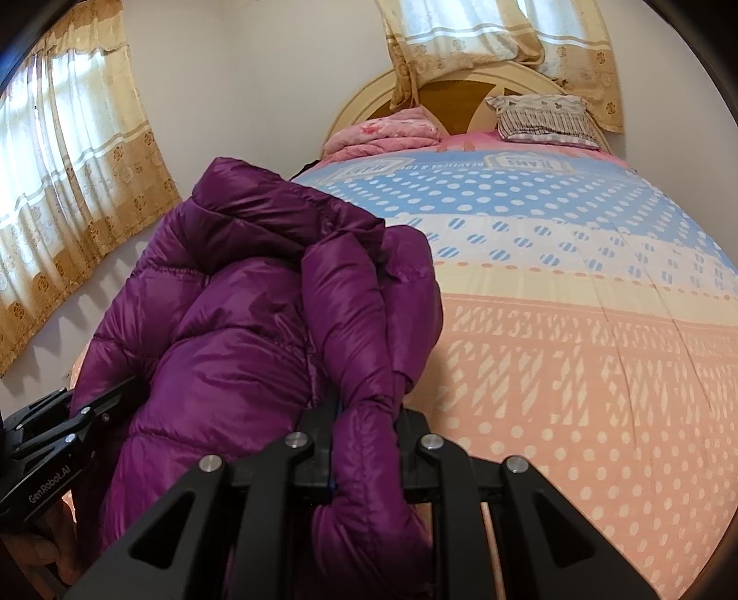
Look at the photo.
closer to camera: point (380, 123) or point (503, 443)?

Point (503, 443) is closer to the camera.

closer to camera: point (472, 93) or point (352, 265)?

Point (352, 265) is closer to the camera.

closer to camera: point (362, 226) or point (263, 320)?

Point (263, 320) is closer to the camera.

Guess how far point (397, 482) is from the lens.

I'd estimate 6.4 centimeters.

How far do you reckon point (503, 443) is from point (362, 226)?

That's roughly 16.4 centimeters.

